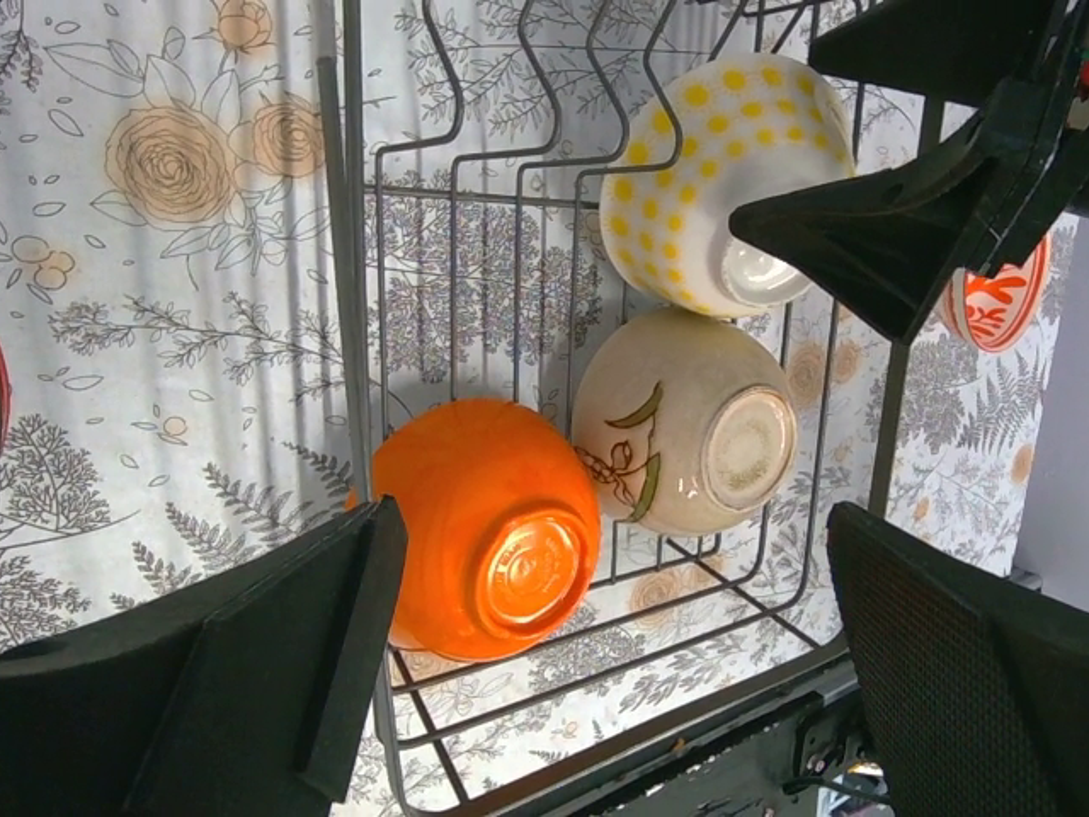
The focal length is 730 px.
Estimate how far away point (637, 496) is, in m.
0.328
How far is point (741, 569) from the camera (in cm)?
49.0
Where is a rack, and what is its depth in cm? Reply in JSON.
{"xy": [480, 196], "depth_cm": 32.1}
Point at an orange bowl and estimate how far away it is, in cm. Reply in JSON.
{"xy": [480, 472], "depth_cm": 28.0}
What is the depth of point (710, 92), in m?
0.283
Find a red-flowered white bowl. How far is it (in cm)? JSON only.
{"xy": [986, 305], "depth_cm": 53.9}
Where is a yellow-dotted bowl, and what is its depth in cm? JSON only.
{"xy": [754, 102], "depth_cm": 27.9}
